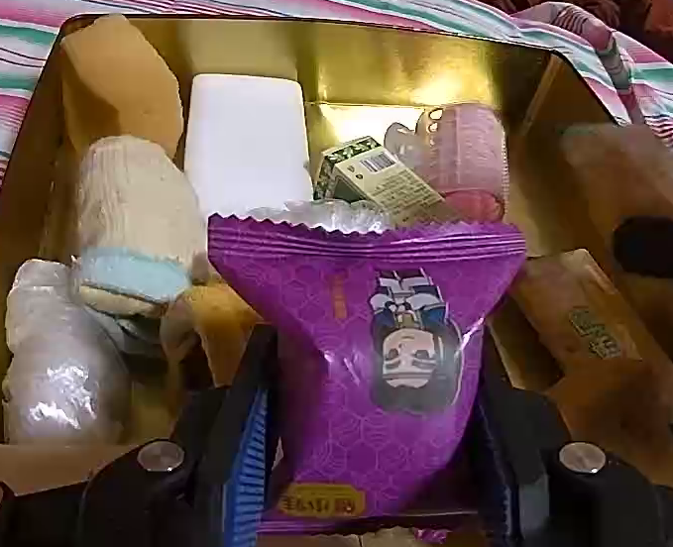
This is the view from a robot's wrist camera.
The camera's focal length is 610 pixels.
Estimate, in the real 3D scene, the distance from the point at (418, 491) to the point at (404, 77). Give it in centimetres.
=> 27.2
Give the pixel coordinates of a pink roller.
=> (468, 146)
Estimate the distance from the camera to the gold tin near (572, 86). Give it in centimetres.
=> 31.0
Farther one, the point at (360, 42) or the point at (633, 352)?
=> point at (360, 42)
Can you see a purple packet? True or false?
=> True.
